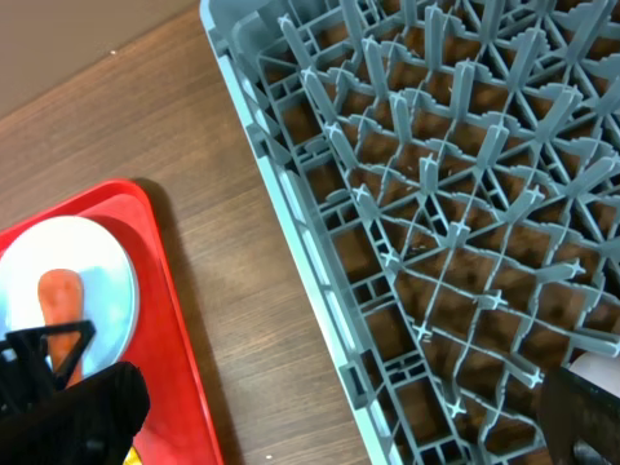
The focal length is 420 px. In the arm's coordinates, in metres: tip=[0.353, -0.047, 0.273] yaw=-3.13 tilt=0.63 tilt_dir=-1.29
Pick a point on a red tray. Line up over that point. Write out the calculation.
Red tray: at (177, 437)
Spot straight below the gripper: (400, 326)
Error right in the picture: about -0.213 m
Error up in the picture: about -0.107 m
Picture right, in the arm's axes = (cos(yaw), sin(yaw)) = (cos(-3.13), sin(-3.13)) = (-1.000, -0.012)
Picture up, in the arm's axes = (-sin(yaw), cos(yaw)) = (0.012, -1.000)
Move = error right * picture right + error up * picture up = -0.213 * (-1.000, -0.012) + (-0.107) * (0.012, -1.000) = (0.212, 0.110) m
New position = tip + move = (0.353, -0.047) + (0.212, 0.110) = (0.565, 0.063) m
Length of the move = sqrt(0.212^2 + 0.110^2) = 0.239 m
Lined up to begin with (within 0.02 m)? 0.239 >= 0.02, so no
